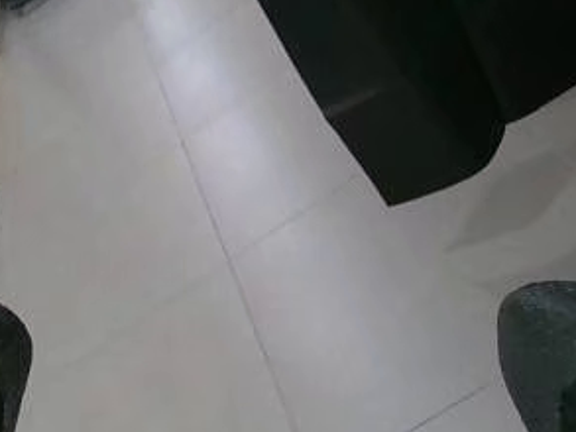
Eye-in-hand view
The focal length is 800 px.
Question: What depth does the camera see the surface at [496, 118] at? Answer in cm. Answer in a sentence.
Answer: The estimated depth of the surface at [496, 118] from the camera is 102.9 cm.

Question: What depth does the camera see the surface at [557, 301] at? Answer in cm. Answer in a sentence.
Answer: The estimated depth of the surface at [557, 301] from the camera is 9.4 cm.

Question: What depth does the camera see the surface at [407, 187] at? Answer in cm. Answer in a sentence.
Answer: The estimated depth of the surface at [407, 187] from the camera is 103.7 cm.

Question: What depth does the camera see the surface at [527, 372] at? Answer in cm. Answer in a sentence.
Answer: The estimated depth of the surface at [527, 372] from the camera is 9.6 cm.

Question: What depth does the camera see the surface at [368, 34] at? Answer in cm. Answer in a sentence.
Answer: The estimated depth of the surface at [368, 34] from the camera is 88.7 cm.

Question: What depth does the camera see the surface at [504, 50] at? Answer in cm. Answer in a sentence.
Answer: The estimated depth of the surface at [504, 50] from the camera is 96.8 cm.

